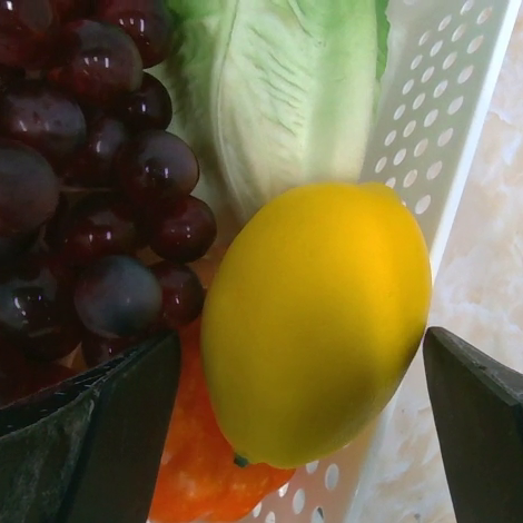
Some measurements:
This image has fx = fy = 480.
(1) Find the depth of the white basket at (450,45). Use cm. Round it. Reply in plain English.
Solution: Relative to the camera, the white basket sits at a depth of 22cm.
(2) Estimate the left/right move needed to align the gripper with the white basket. Use cm. Round it. Reply in plain English.
Solution: The side-to-side move that centers the gripper on the white basket is 7cm right.
(3) the depth at the yellow lemon, in cm? Round it. Reply in plain English.
Solution: The distance from the camera to the yellow lemon is 12cm.
